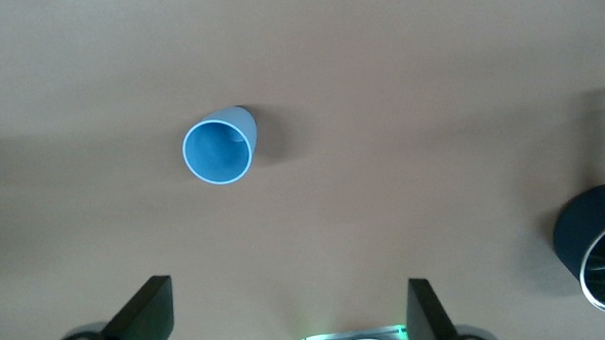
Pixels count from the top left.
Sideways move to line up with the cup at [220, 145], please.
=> Left 11.7 cm.
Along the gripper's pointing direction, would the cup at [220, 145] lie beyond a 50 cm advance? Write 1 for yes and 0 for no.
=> 0
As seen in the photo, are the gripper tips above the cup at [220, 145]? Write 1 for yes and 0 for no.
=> 0.
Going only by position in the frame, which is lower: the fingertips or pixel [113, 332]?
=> Pixel [113, 332].
